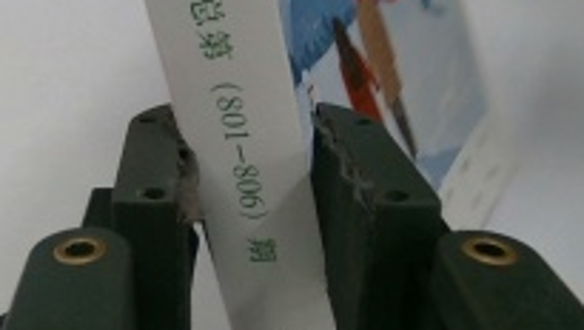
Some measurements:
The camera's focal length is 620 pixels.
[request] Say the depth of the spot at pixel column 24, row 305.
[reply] ~6.2 centimeters
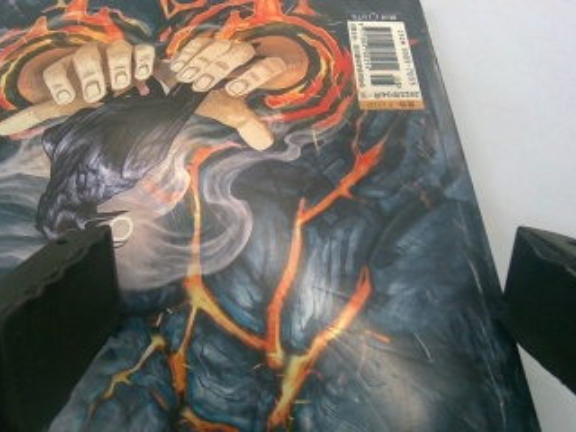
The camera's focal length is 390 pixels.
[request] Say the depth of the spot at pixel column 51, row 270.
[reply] ~6.4 centimeters
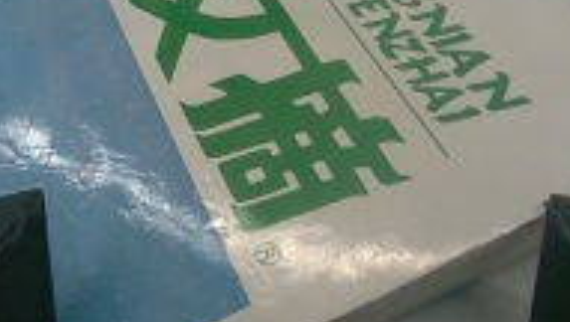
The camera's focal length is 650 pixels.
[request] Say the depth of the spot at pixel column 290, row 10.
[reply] ~12.3 centimeters
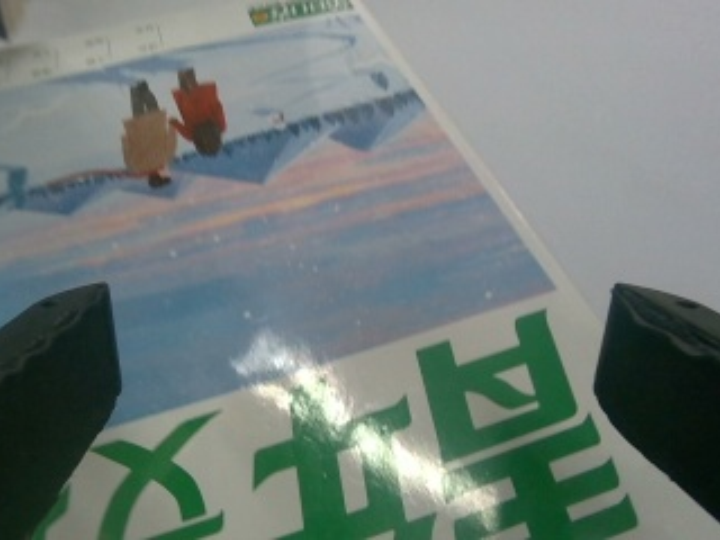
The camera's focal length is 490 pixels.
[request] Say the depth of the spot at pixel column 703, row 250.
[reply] ~17.1 centimeters
